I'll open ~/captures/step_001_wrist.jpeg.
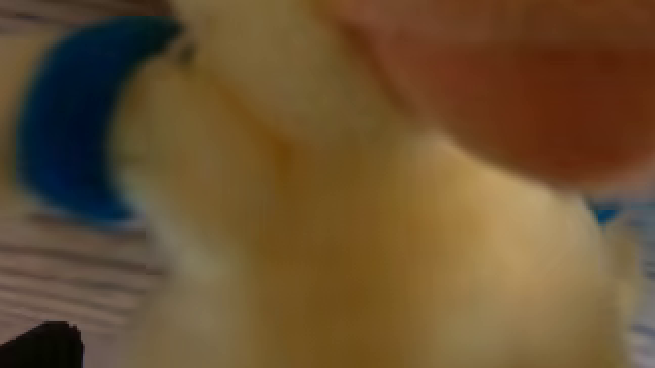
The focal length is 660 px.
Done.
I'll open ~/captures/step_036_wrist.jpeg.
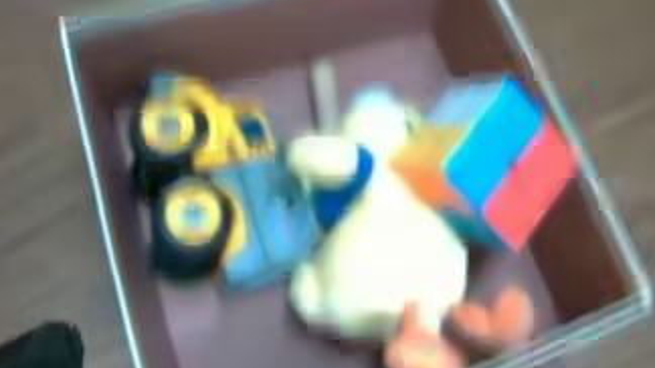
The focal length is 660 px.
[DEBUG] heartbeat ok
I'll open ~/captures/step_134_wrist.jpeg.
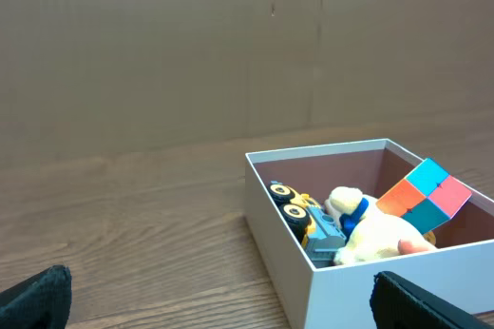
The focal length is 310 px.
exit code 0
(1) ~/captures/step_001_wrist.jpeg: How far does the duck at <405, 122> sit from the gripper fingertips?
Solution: Roughly 4.5 cm.
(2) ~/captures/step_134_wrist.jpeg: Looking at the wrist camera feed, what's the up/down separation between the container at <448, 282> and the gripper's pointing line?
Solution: Jog 10.9 cm down.
